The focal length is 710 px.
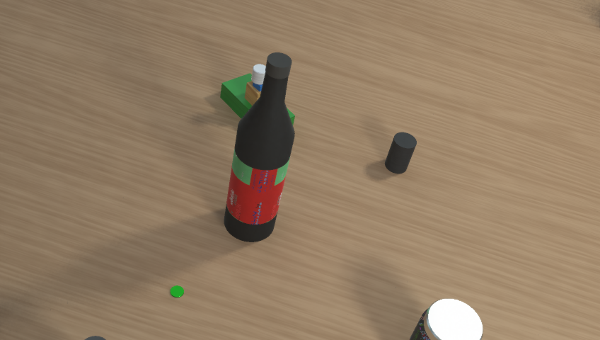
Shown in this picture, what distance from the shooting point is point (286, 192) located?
111.9 centimetres

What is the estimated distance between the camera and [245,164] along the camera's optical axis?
3.064 feet

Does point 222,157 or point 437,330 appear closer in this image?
point 437,330

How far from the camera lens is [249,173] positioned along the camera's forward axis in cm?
94.0

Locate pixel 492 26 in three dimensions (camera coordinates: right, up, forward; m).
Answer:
(0.429, 0.320, 1.586)

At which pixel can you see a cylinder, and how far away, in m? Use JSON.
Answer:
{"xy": [258, 74], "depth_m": 1.156}

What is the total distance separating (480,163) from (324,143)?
28.0cm

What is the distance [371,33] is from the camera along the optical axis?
148.1 centimetres

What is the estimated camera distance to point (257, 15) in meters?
1.456

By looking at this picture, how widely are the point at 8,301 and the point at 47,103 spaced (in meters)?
0.385

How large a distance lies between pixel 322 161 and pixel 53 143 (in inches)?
16.89

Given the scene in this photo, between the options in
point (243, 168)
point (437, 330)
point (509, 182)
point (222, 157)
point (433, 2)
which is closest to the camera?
point (437, 330)

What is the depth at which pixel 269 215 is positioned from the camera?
1008 millimetres

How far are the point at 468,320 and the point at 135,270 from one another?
444 millimetres

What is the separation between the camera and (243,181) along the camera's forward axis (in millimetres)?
956

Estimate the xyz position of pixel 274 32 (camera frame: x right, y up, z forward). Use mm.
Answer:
(-52, 276, 1423)

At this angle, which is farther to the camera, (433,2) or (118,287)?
(433,2)

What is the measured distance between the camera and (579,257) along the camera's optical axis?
3.705ft
